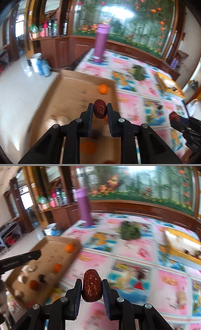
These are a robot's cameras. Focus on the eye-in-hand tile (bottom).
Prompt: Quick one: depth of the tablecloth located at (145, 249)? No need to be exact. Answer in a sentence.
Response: It's roughly 0.32 m from the lens.

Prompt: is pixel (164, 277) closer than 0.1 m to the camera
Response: Nope.

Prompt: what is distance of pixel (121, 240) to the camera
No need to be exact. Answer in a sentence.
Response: That's 0.38 m.

